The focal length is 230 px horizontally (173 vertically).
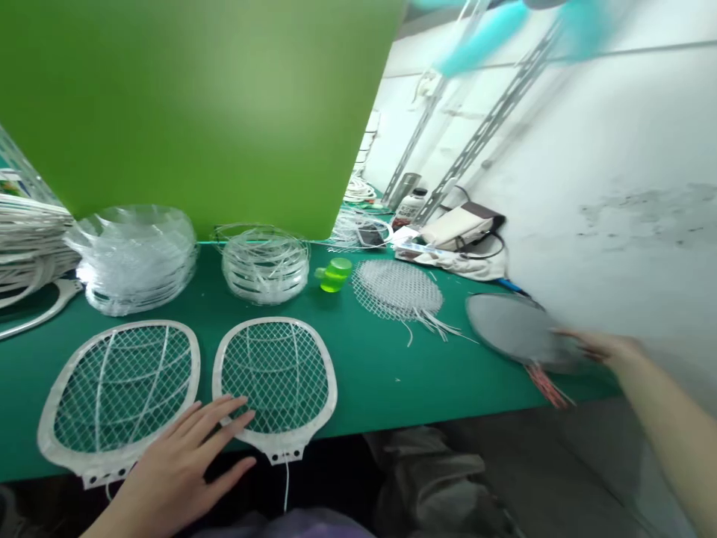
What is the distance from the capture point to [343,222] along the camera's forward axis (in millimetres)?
745

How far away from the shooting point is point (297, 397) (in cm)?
32.2

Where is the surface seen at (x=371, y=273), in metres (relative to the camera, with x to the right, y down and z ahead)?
(0.027, 0.015, 0.607)

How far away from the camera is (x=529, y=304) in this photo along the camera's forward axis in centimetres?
68.9

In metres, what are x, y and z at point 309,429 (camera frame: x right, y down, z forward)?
(-0.063, 0.274, 0.295)

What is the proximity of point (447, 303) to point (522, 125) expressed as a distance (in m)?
0.598

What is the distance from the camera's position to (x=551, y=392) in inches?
19.03

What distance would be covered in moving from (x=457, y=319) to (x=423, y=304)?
7.4 cm

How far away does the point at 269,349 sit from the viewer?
365 millimetres

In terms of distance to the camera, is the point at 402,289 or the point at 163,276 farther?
the point at 402,289

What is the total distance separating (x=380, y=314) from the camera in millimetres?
508

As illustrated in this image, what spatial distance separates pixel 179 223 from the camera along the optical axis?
370 mm

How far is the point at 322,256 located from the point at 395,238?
27.0 cm

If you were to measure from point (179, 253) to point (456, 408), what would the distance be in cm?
55.5

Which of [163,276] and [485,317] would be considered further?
[485,317]

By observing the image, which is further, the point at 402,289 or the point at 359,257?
the point at 359,257

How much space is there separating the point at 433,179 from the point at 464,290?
0.607 m

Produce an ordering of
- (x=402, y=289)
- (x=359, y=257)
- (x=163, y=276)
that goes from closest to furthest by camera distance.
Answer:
(x=163, y=276) → (x=402, y=289) → (x=359, y=257)

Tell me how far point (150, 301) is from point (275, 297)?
23.5 centimetres

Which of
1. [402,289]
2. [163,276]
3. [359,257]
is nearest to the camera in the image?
[163,276]

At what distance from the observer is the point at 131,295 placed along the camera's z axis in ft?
1.067

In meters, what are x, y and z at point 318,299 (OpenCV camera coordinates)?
(-0.088, 0.087, 0.499)

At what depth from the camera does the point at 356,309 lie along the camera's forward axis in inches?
19.79
